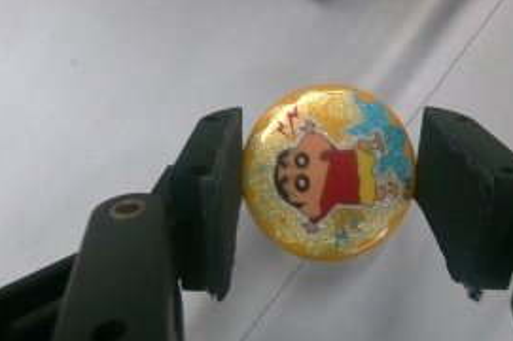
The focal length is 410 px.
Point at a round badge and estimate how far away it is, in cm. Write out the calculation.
Position in the image: (328, 154)
Edges: (328, 86), (328, 258)
Apparent size = 258 − 86 = 172 px
True size ≈ 4.2 cm
Distance = focal length × true size ÷ apparent size = 410 × 4.2 ÷ 172 = 10.0 cm
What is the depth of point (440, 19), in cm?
14.0
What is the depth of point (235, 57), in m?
0.134
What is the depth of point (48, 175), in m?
0.126
